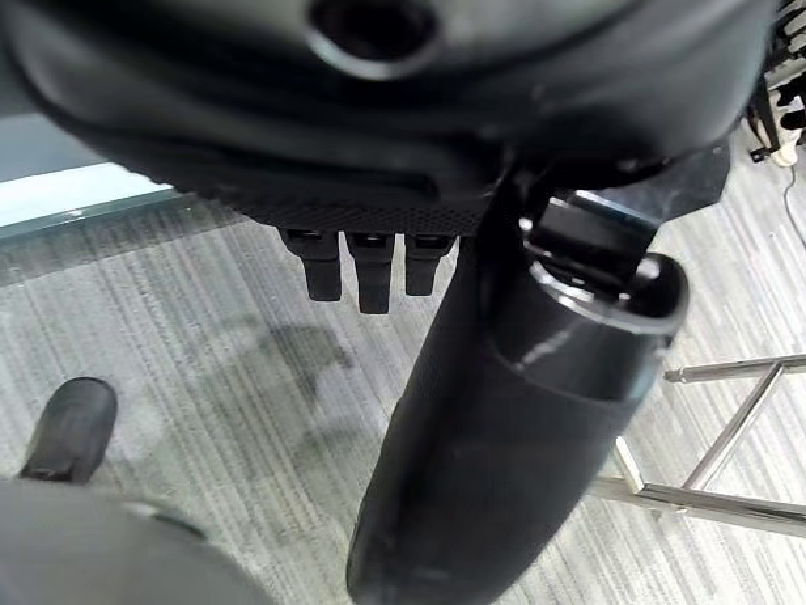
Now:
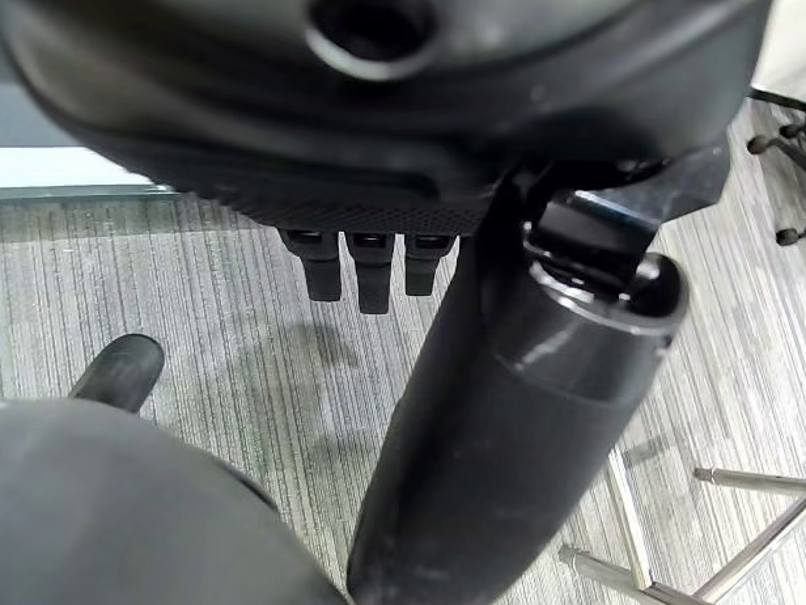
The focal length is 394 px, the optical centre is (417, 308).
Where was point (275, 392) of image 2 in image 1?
[244, 401]
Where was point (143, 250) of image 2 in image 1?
[61, 289]
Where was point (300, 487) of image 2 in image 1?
[295, 486]
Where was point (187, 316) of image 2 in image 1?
[129, 346]
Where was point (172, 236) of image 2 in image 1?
[87, 266]
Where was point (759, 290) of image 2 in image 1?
hidden
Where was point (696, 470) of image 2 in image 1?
[666, 374]
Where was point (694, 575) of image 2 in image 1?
[682, 468]
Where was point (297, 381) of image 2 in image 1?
[265, 385]
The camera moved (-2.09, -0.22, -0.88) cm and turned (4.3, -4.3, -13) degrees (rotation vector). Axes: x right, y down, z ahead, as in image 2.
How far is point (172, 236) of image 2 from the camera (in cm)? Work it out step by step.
Same point in image 1: (87, 266)
Lens distortion: small
Without the rotation = (87, 266) rotated by (-4.3, 4.3, 13) degrees = (151, 232)
Disparity in x = 151 − 172 = -21 px
Pixels from centre = 151 − 417 = -266 px
Depth = (focal length × move right − pixels from centre × move ahead) ÷ disparity = (394 × (-2.09) − (-266) × (-0.88)) ÷ (-21) = (-823.46 − 234.08) ÷ (-21) = -1057.54 ÷ (-21) = 50.4 cm
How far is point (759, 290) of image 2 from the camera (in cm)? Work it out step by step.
Same point in image 1: hidden, so can't triangulate
Depth by eye ≈ 107.1 cm
